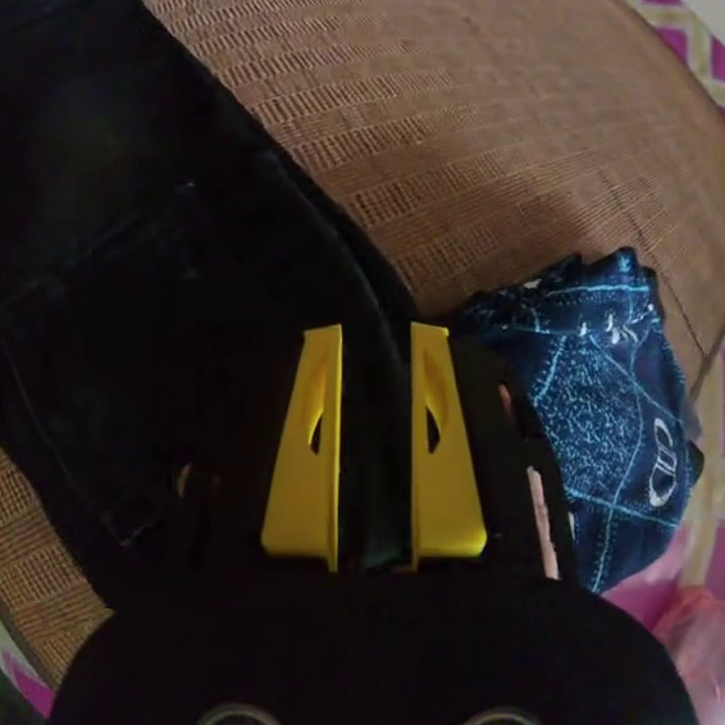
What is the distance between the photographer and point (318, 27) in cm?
31.1

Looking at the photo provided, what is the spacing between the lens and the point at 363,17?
1.081ft

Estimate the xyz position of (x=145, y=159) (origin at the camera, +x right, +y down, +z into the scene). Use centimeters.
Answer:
(-17.8, -15.8, 23.5)

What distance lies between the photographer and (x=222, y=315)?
0.735 ft

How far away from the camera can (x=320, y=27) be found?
0.312 meters

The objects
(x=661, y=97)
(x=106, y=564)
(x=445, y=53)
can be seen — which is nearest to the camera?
(x=106, y=564)

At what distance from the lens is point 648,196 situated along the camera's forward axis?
40.2 cm

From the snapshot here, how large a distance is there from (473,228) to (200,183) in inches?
9.22

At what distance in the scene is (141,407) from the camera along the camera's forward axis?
8.22 inches

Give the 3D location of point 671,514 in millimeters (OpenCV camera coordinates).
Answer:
(276, 145, 241)

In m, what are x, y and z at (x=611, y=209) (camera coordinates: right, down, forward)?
(0.316, -0.189, 0.369)

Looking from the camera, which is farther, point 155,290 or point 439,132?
point 439,132

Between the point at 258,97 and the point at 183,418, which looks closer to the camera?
the point at 183,418

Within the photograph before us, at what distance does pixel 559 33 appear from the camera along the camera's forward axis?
443mm

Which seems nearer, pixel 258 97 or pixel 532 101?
pixel 258 97

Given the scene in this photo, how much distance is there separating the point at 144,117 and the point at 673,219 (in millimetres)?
702

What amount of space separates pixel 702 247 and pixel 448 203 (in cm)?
50.6

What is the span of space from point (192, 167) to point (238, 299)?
0.401ft

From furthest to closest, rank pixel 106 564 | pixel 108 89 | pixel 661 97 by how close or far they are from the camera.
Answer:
pixel 661 97
pixel 108 89
pixel 106 564

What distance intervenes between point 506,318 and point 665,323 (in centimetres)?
30.9

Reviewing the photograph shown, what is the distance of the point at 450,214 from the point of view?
0.991 feet

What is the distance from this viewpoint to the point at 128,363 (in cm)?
21.2

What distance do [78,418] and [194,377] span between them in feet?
0.284
